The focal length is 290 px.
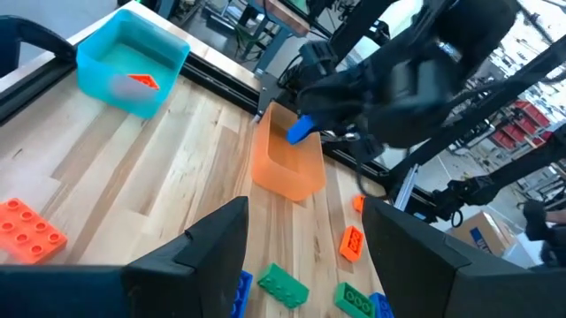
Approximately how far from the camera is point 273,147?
1.984 feet

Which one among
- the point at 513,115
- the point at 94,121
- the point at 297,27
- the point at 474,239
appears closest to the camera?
the point at 94,121

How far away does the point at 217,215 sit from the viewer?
0.284 ft

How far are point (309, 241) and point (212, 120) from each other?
289 millimetres

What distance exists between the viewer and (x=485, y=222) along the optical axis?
3.050 m

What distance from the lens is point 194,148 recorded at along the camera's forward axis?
1.558 ft

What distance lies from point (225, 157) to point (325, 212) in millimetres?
226

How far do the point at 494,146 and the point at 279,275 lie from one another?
20.624ft

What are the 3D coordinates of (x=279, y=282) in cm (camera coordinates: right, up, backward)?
(-0.6, -15.8, -37.4)

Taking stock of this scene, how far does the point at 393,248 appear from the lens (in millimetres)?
83

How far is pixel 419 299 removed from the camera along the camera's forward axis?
0.235 feet

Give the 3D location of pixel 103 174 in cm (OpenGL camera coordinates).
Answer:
(-22.7, -1.6, -35.5)

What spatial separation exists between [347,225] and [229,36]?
2571 millimetres

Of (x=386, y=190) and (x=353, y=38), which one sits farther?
(x=386, y=190)

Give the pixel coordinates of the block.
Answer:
(299, 130)

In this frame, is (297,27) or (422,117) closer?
(422,117)

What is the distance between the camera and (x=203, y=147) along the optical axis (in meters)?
0.492

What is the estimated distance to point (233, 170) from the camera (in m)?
0.496
